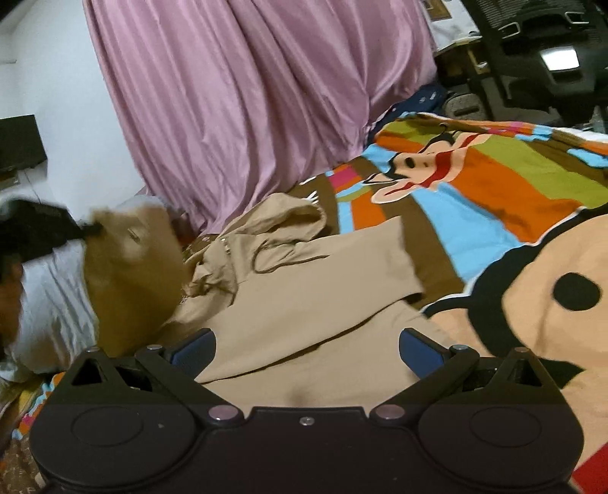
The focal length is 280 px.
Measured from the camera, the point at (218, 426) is 5.1cm away.
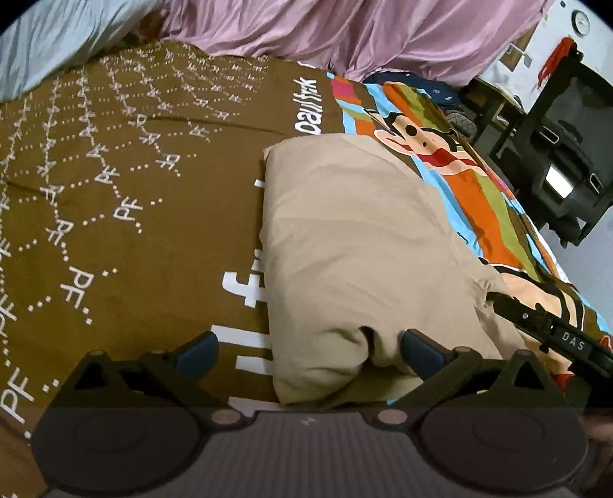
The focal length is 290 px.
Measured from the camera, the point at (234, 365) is 17.3cm away.
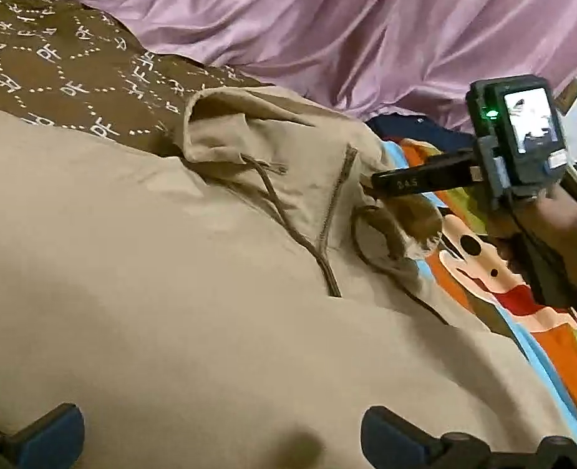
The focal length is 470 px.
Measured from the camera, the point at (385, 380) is 29.0cm away.
